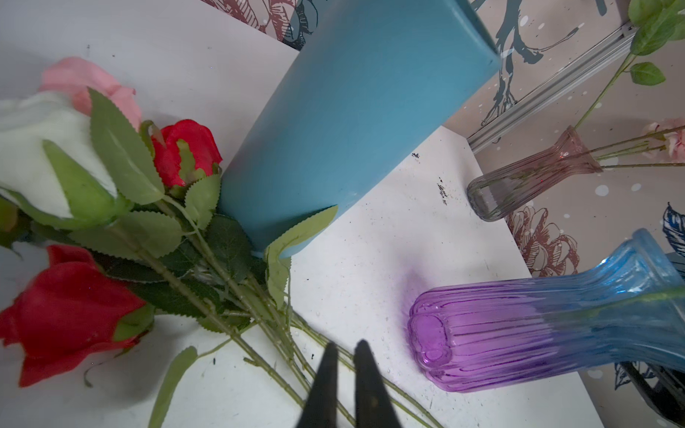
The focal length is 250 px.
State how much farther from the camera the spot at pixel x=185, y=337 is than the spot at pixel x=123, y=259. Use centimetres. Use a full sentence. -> Along the viewing axis, the spot at pixel x=185, y=337 lies beyond the spot at pixel x=123, y=259 by 3.1 cm.
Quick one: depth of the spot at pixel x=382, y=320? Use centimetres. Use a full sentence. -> The spot at pixel x=382, y=320 appears at a camera distance of 29.0 cm.
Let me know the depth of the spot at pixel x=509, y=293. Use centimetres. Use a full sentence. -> The spot at pixel x=509, y=293 has a depth from the camera of 25.1 cm.
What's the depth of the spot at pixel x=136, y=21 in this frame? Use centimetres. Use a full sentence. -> The spot at pixel x=136, y=21 lies at roughly 26.0 cm from the camera.
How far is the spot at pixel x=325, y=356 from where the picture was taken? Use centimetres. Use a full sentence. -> The spot at pixel x=325, y=356 has a depth from the camera of 8.4 cm.
